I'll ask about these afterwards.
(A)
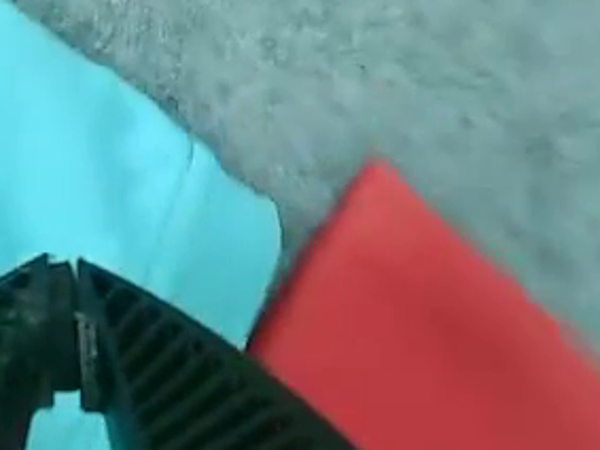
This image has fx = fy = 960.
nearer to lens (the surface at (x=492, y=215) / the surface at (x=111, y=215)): The surface at (x=111, y=215).
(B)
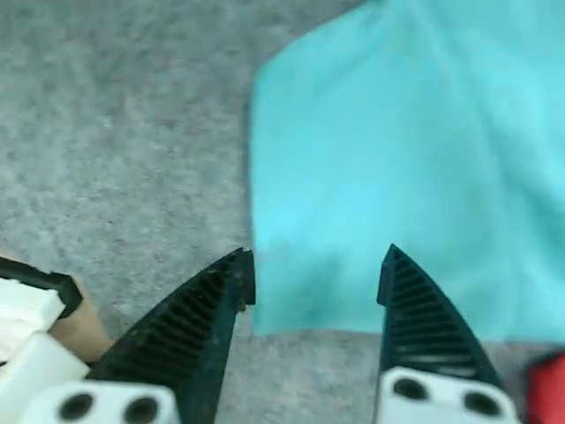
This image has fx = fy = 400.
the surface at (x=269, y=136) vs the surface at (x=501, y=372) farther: The surface at (x=501, y=372).
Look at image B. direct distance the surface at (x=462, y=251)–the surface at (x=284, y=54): 0.102 m.
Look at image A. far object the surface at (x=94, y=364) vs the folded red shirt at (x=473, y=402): The folded red shirt at (x=473, y=402).
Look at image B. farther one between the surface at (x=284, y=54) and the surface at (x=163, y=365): The surface at (x=284, y=54).
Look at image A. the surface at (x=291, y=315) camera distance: 0.228 m.
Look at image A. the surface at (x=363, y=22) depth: 0.239 m.
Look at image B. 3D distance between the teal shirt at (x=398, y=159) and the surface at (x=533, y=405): 0.119 m.
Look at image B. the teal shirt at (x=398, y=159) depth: 0.143 m.
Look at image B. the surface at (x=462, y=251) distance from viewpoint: 0.159 m.
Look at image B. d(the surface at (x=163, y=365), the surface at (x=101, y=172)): 0.086 m.
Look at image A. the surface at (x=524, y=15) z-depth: 0.259 m.
